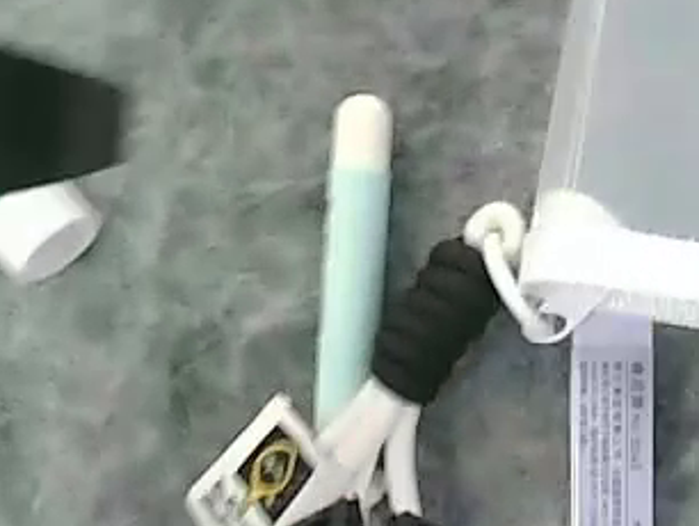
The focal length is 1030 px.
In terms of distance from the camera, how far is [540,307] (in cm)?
18.5

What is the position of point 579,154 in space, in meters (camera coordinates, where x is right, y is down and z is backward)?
(0.042, -0.020, -0.186)

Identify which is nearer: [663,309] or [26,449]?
[663,309]

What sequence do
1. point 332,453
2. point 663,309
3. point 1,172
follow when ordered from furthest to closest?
1. point 332,453
2. point 663,309
3. point 1,172

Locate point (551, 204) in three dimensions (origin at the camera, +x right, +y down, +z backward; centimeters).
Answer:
(3.4, -1.0, -17.4)

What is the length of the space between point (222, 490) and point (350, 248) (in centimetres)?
5.7

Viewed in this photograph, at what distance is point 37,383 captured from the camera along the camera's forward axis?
8.81 inches

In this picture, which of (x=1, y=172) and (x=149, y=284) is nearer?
(x=1, y=172)

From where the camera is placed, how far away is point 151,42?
0.226 metres

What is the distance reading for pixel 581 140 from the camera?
0.187m

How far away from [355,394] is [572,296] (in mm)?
53

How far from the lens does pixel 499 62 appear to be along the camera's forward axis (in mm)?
212

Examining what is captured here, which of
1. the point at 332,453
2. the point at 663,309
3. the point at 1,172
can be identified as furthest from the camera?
the point at 332,453

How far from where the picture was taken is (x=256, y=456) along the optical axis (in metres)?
0.213

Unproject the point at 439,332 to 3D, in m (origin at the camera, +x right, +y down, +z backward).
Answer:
(0.017, 0.013, -0.192)

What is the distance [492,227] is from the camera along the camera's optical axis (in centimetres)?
19.2

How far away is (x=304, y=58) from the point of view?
220 millimetres

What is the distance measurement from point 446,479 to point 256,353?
1.86 inches

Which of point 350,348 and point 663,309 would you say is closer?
point 663,309

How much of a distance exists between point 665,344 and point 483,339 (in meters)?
0.037

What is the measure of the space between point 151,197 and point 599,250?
0.325ft

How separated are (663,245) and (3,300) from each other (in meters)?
0.138

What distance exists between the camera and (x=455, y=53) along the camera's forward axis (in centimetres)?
21.4
